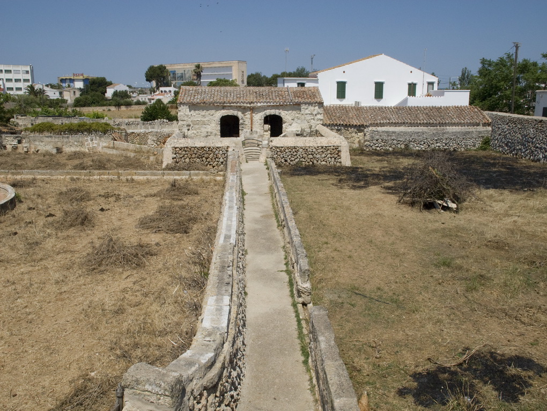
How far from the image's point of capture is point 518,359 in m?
5.60

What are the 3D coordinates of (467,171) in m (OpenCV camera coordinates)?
(7.83, -1.39, 18.59)

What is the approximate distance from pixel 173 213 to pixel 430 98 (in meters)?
29.8

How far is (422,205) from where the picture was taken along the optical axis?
40.9 ft

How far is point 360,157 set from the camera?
23.1 metres

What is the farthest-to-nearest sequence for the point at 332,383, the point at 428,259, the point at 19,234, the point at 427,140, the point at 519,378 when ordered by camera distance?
1. the point at 427,140
2. the point at 19,234
3. the point at 428,259
4. the point at 519,378
5. the point at 332,383

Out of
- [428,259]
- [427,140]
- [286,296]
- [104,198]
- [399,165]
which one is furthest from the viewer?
[427,140]

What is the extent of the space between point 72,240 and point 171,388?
7956mm

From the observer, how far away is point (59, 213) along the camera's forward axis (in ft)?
42.2

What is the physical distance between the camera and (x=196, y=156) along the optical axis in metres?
19.1

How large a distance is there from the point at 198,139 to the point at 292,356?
14.7 metres

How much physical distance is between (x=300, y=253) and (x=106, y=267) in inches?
148

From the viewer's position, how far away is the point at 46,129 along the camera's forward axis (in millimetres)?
29719

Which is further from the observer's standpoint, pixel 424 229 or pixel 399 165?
pixel 399 165

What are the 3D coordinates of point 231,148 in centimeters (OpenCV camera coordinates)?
(-172, -233, 1886)

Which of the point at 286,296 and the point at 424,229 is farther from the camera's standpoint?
the point at 424,229

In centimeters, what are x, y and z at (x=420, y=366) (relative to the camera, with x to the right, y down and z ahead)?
(176, 192, 549)

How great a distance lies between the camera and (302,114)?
2580 cm

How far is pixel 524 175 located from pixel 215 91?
16.5m

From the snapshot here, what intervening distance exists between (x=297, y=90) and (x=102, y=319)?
2211 cm

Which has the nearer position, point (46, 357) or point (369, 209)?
point (46, 357)

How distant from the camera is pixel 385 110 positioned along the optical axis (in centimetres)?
2792

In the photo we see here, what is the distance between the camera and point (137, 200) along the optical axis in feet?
46.7
